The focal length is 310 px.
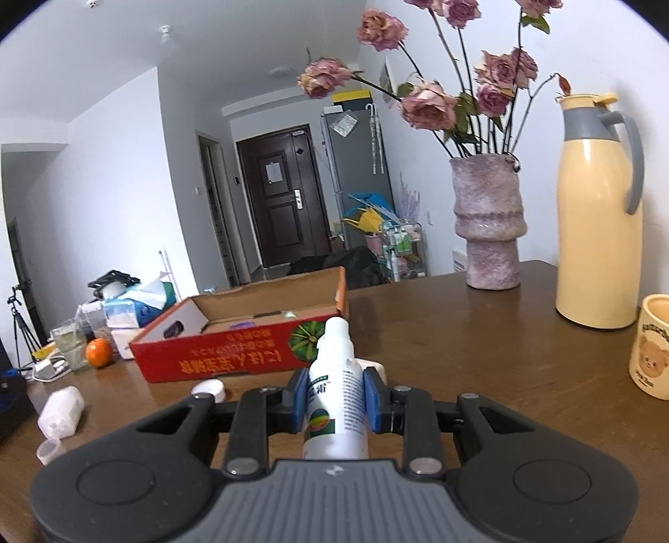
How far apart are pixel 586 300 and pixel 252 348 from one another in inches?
17.62

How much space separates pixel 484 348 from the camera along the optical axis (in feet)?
1.15

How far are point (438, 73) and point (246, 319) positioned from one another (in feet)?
4.18

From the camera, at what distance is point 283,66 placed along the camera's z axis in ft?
9.69

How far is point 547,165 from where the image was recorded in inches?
23.63

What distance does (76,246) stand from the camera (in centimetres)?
253.9

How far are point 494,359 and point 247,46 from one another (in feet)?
11.28

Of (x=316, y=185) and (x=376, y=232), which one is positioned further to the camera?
(x=316, y=185)

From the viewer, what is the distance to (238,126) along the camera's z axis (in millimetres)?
4161

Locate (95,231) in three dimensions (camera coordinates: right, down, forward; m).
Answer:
(-2.539, -0.742, 2.501)

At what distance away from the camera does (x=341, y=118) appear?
105.00 inches

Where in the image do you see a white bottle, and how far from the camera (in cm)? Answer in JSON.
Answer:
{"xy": [335, 393], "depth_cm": 11.7}

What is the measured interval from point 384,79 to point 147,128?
2.18 meters

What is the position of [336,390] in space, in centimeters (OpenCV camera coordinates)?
(0.0, 3.5, 11.9)

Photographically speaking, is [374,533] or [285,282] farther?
[285,282]

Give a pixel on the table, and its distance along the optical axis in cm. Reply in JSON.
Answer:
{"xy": [480, 346], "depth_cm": 35.5}

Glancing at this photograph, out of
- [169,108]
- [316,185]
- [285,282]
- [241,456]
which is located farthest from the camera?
[316,185]

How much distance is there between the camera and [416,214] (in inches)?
83.49

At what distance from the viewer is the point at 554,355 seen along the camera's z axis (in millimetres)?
296
